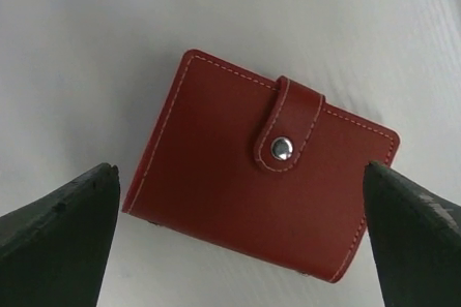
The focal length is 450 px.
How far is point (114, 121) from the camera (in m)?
0.197
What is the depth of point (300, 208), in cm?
19.5
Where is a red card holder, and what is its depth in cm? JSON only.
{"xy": [249, 181], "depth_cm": 19.0}
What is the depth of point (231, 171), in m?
0.188
